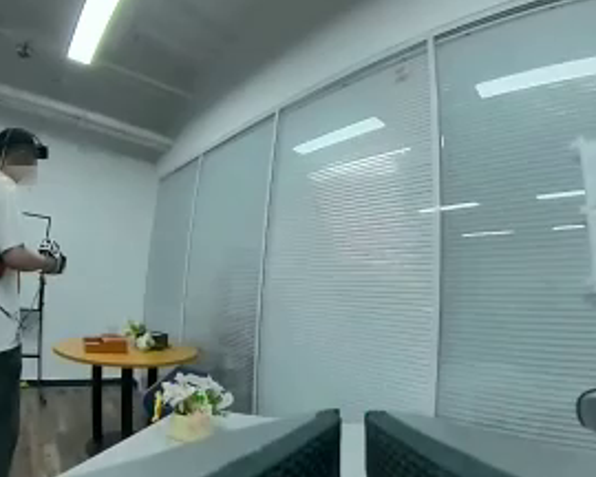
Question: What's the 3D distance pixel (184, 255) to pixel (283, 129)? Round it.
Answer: 160 cm or so.

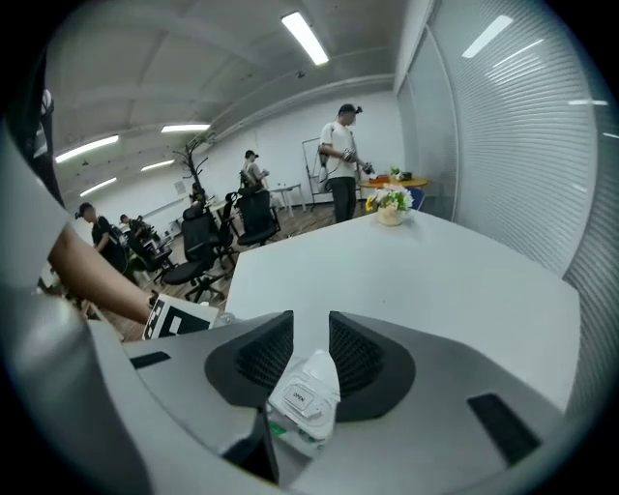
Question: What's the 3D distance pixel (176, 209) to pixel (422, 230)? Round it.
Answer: 845 cm or so.

